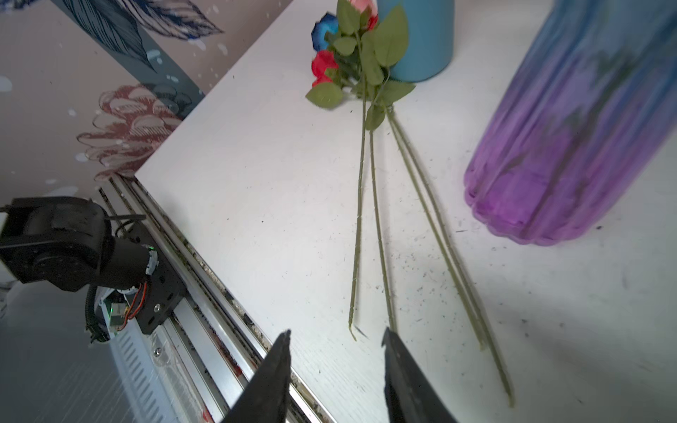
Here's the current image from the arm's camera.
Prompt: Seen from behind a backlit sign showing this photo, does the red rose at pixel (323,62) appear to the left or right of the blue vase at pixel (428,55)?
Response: Right

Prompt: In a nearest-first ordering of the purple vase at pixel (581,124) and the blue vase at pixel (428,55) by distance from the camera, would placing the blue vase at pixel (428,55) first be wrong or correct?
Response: Wrong

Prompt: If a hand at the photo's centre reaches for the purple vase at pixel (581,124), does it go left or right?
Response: Right

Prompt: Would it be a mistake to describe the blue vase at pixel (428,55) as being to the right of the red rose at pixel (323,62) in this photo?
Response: No

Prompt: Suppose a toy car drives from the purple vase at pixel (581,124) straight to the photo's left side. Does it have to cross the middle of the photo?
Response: Yes

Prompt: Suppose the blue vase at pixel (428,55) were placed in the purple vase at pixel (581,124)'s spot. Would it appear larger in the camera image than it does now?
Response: Yes

